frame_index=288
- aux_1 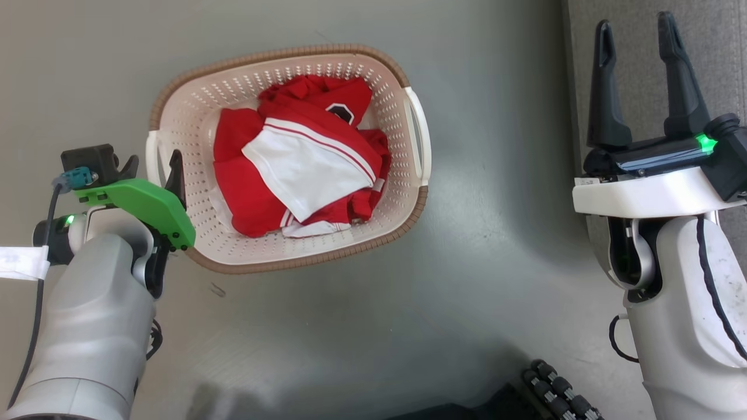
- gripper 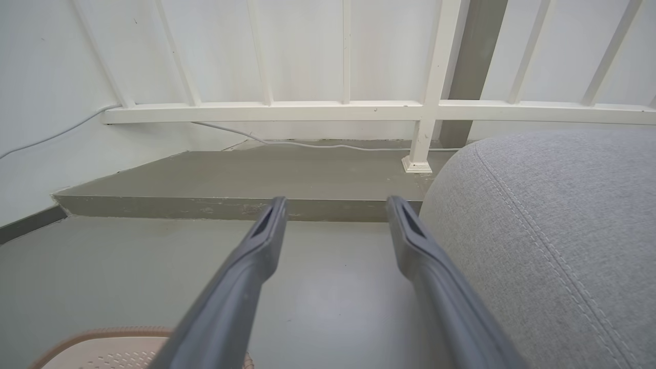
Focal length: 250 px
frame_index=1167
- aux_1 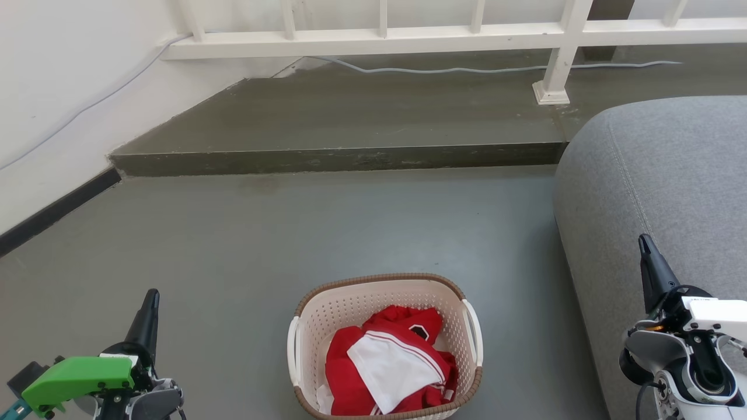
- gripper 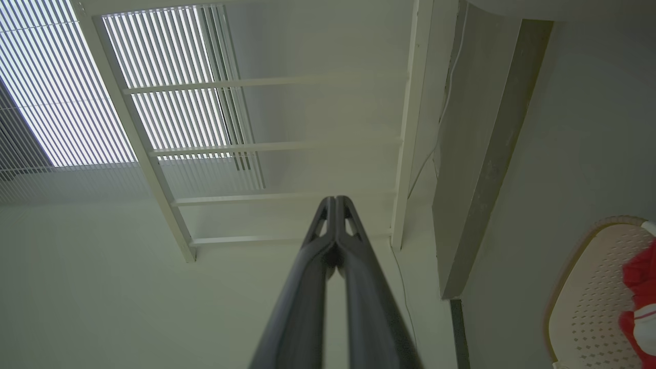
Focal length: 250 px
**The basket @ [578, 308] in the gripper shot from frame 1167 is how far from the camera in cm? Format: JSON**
{"result_cm": 38.5}

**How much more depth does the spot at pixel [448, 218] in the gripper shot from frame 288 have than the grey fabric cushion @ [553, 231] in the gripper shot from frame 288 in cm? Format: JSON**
{"result_cm": 10.9}

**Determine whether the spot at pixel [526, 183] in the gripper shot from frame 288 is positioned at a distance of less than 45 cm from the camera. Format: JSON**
{"result": true}

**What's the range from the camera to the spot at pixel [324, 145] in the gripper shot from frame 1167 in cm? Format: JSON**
{"result_cm": 80.0}

